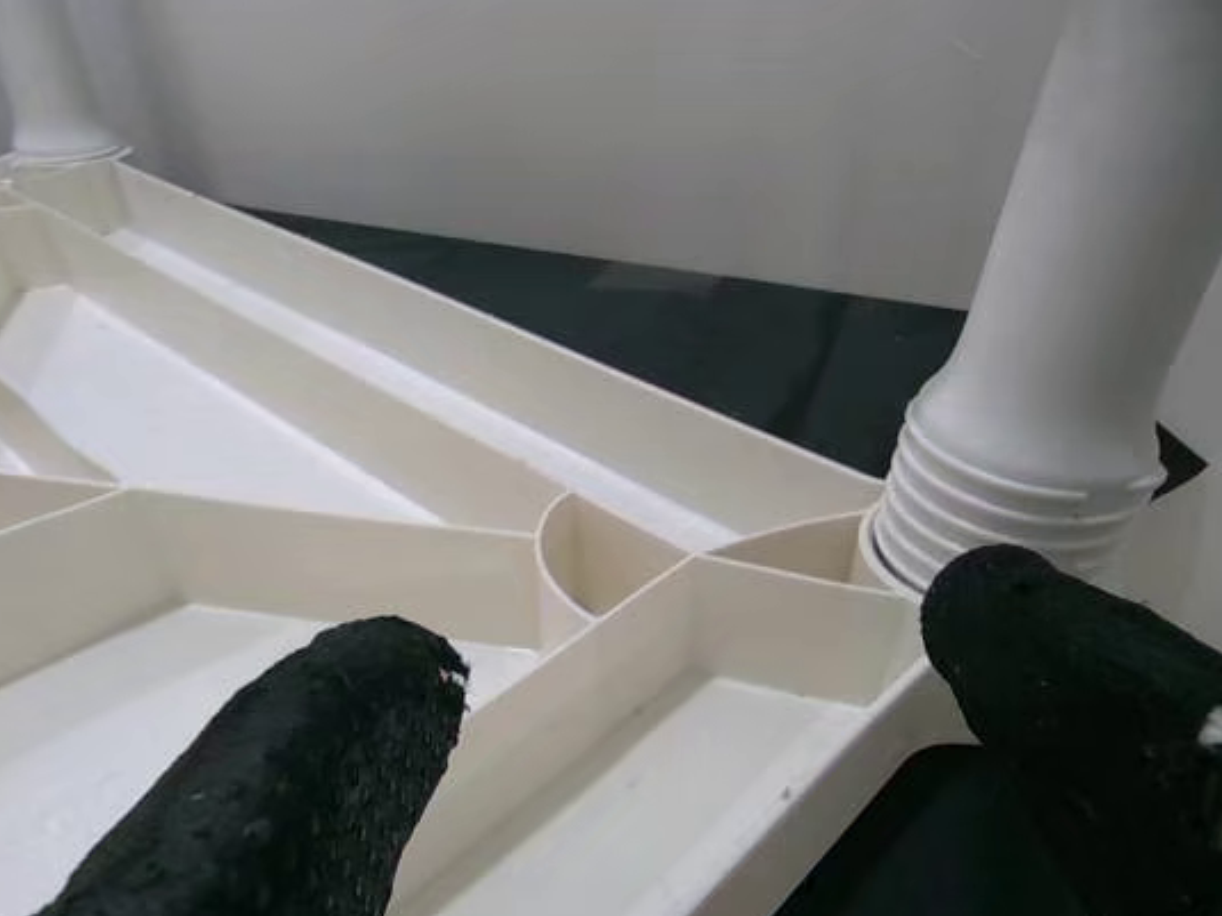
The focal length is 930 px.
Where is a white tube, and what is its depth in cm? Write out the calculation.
Pixel: (1026, 446)
Edges: (992, 247), (1189, 319)
Span in the image = sqrt((1189 - 992)^2 + (319 - 247)^2) = 210 px
Actual span ≈ 3.9 cm
Depth = focal length * actual span / span in the image = 930 * 3.9 / 210 = 17.3 cm
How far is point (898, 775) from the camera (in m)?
0.21
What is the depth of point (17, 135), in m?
0.48
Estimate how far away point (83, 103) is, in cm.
46.8
